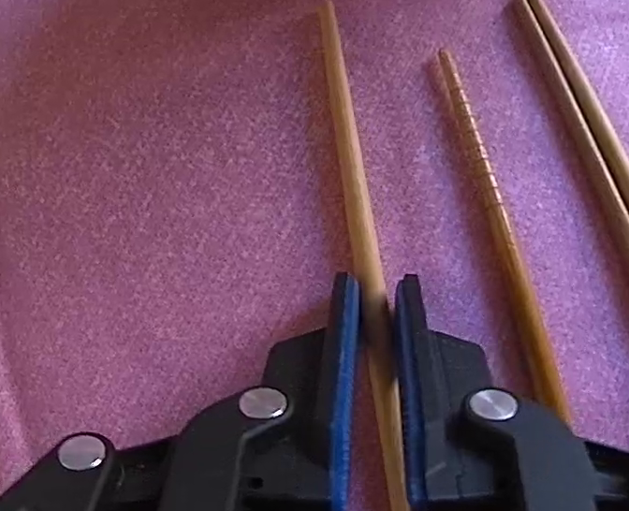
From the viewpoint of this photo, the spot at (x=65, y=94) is 0.146 m away.
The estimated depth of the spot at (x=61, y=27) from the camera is 0.149 m.
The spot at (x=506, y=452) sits 0.075 m from the camera.
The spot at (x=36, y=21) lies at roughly 0.150 m from the camera.
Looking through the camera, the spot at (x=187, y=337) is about 0.135 m away.
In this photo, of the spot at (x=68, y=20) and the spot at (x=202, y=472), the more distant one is the spot at (x=68, y=20).
